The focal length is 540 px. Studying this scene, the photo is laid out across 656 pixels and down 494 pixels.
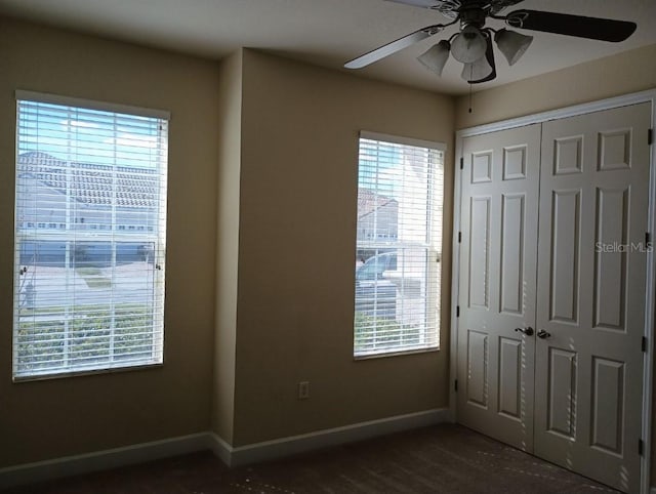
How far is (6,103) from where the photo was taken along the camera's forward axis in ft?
9.98

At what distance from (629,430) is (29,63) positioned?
417 centimetres

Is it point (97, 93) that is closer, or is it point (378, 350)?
point (97, 93)

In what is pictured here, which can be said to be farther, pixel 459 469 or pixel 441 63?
pixel 459 469

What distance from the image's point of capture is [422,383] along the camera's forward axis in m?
4.38

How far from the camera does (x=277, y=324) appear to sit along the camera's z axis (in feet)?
11.9

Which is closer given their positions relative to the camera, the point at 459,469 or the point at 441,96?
the point at 459,469

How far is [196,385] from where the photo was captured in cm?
372

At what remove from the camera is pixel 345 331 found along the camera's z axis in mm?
3941

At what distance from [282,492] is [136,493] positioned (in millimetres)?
834

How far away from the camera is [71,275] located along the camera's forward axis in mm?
3264

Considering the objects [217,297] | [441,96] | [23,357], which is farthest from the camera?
[441,96]

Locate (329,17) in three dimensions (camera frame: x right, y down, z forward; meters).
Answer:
(0.01, -1.24, 2.90)

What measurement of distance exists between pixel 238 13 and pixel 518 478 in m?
3.27

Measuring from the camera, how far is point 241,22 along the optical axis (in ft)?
9.81

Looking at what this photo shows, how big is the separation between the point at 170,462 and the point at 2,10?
287 centimetres

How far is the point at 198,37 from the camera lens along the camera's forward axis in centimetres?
327

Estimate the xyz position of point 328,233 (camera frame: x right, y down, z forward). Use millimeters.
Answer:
(4, -99, 3832)

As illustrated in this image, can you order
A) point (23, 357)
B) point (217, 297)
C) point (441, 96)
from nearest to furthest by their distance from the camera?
point (23, 357)
point (217, 297)
point (441, 96)

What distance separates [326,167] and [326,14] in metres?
1.17

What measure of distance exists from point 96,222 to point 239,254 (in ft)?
2.94

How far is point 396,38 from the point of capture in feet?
10.4

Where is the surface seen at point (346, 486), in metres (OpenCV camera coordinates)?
(0.12, 1.46, 3.27)
